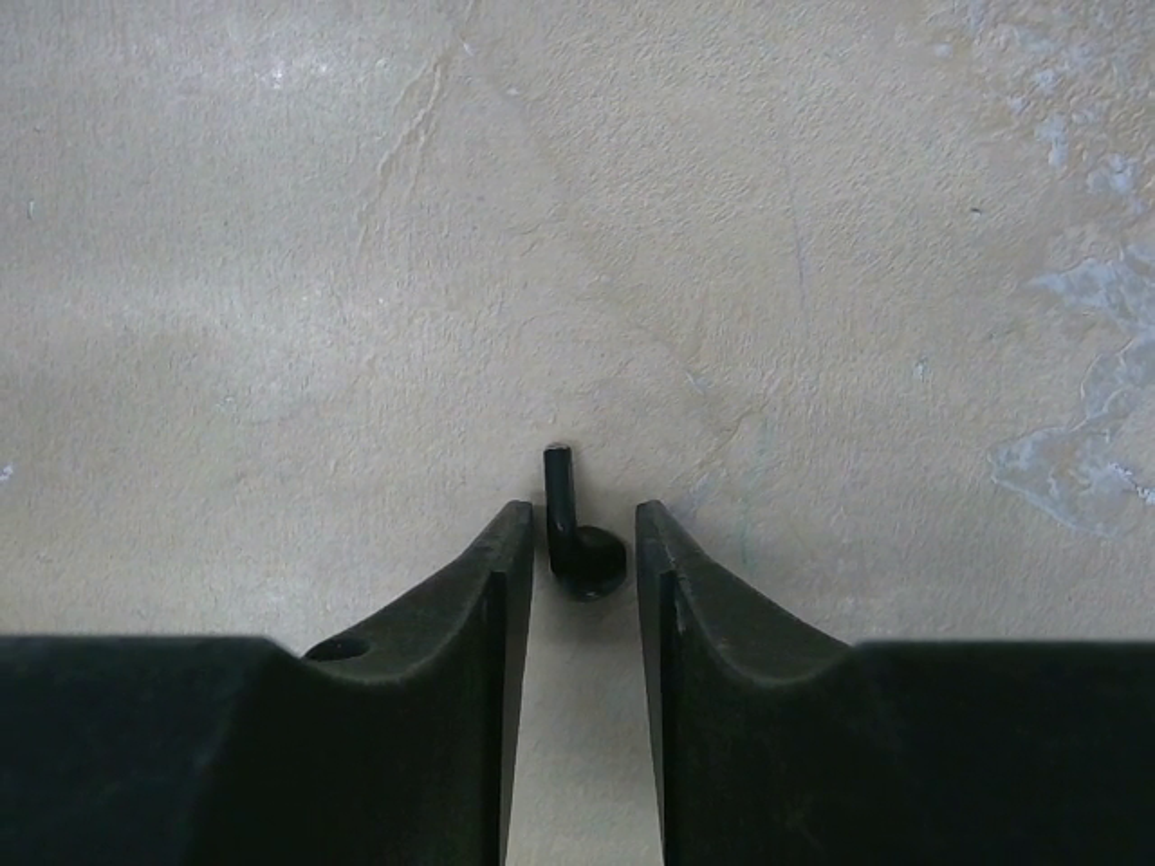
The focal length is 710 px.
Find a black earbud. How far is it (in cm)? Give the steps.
Location: (587, 554)
Edge pixels: (545, 480), (607, 592)
Apparent size = √((607 − 545)² + (592 − 480)²) = 128 px
Physical size ≈ 2.7 cm
Distance from the camera = focal length × physical size ÷ apparent size = 710 × 2.7 ÷ 128 = 15.0 cm
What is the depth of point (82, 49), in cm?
14.1
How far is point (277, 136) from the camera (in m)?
0.143
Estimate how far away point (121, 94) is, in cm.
14.2
